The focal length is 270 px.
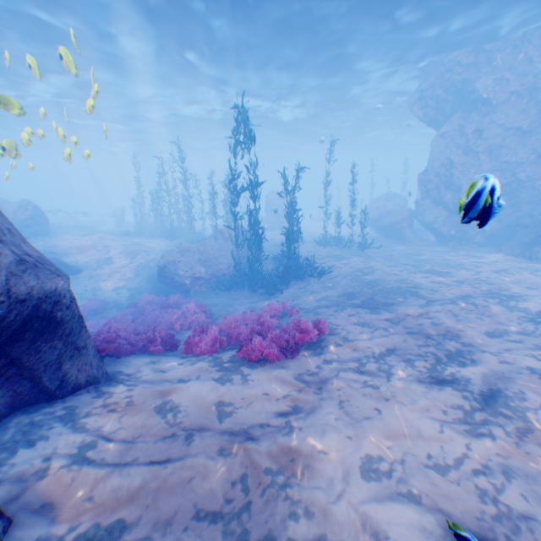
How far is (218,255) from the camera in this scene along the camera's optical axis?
1639cm

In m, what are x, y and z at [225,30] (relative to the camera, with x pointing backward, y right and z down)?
(-15.52, -2.60, -13.75)

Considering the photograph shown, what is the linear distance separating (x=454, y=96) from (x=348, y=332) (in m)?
21.4

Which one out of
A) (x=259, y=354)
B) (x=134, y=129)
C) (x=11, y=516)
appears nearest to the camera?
(x=11, y=516)

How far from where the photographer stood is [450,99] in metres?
19.2

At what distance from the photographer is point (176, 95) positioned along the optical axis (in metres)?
24.8

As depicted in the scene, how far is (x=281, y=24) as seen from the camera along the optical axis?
15.0 metres

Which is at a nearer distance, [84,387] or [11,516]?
[11,516]

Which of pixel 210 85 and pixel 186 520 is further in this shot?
pixel 210 85

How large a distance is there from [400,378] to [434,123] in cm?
2249

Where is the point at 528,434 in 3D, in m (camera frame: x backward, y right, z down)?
(-3.74, 3.57, 2.26)

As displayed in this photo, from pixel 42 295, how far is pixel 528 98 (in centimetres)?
2447

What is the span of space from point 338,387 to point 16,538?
4185 mm

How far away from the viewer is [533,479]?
3131 millimetres

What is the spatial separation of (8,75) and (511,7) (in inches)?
1301

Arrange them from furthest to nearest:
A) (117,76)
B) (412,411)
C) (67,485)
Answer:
(117,76) → (412,411) → (67,485)

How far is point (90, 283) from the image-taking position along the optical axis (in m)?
15.8

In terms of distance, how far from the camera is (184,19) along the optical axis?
14484 mm

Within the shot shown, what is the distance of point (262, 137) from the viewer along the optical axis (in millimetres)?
41156

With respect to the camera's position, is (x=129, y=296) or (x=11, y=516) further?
(x=129, y=296)

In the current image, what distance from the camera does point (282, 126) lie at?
116 ft

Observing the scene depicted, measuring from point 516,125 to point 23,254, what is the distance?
23.7m

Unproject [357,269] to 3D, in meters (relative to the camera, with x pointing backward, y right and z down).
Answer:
(-13.74, 4.40, -0.06)
